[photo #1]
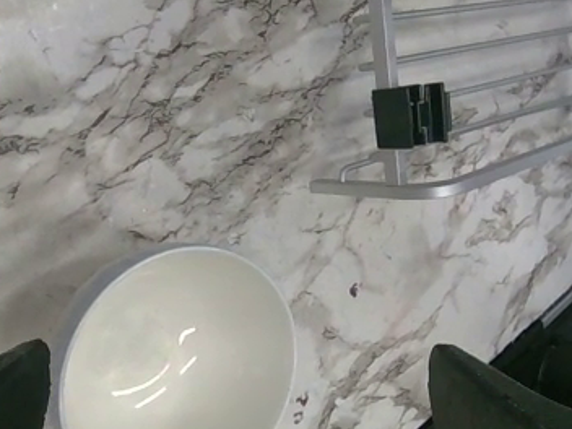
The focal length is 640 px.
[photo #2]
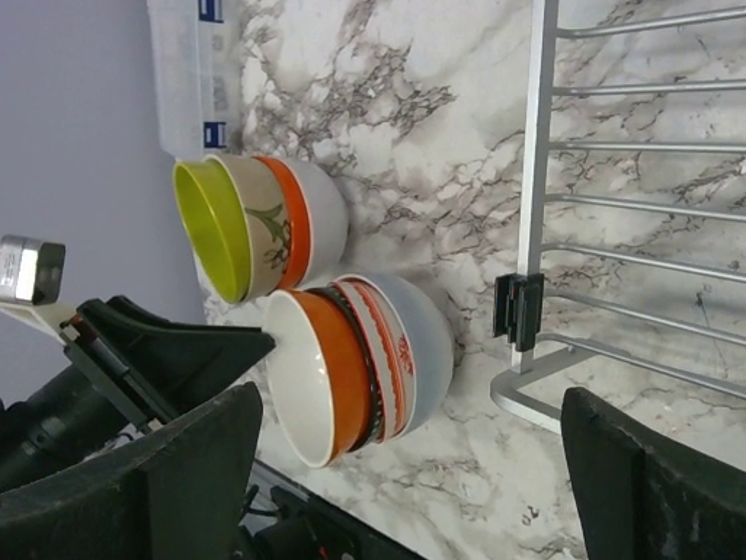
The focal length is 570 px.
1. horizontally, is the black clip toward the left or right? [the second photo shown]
right
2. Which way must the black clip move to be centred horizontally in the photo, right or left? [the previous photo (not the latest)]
left
